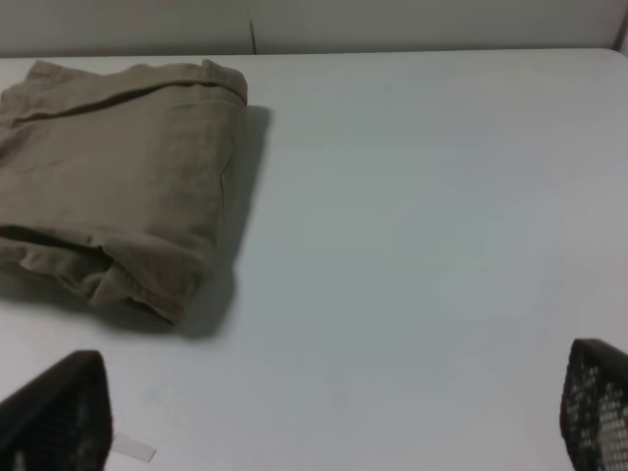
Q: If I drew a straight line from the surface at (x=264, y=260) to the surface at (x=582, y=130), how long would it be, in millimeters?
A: 322mm
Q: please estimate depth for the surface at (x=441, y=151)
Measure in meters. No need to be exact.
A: 0.53m
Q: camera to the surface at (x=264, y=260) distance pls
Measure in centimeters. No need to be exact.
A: 44cm
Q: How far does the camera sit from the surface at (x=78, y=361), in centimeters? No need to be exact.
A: 11cm
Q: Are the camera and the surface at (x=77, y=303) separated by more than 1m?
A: nope
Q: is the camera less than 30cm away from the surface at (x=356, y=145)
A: nope
